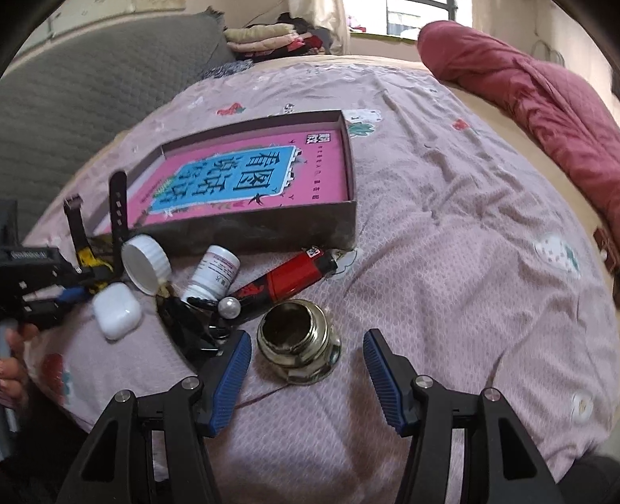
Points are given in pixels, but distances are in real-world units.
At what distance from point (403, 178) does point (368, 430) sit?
224 millimetres

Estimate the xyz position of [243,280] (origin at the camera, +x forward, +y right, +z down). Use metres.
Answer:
(0.170, -0.047, 0.020)

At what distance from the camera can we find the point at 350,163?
0.19 meters

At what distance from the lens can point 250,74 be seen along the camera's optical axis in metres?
0.77

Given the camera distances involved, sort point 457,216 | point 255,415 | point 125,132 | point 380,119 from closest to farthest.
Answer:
point 255,415 → point 457,216 → point 380,119 → point 125,132

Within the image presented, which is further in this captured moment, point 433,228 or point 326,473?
point 433,228

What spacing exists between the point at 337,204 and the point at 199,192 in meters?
0.17

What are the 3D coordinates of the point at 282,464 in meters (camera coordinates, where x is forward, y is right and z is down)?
(0.087, -0.014, 0.105)

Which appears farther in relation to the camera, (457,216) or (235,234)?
(457,216)

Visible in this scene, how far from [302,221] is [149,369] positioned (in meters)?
0.14

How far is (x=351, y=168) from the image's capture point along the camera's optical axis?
18.6cm

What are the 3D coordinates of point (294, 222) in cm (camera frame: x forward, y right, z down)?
(15.8, -1.0, -1.9)

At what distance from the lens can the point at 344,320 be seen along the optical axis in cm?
13.9

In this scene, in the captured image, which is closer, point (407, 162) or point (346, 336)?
point (346, 336)

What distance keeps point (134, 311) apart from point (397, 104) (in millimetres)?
499

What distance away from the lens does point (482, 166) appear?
0.792ft

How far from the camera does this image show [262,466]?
0.282 feet

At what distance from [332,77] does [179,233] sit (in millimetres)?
645

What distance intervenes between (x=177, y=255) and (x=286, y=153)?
0.17m

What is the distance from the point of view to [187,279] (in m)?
0.18

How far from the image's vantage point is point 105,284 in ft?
0.58

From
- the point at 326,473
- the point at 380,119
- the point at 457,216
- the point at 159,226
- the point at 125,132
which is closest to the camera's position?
the point at 326,473

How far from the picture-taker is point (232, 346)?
0.10 meters
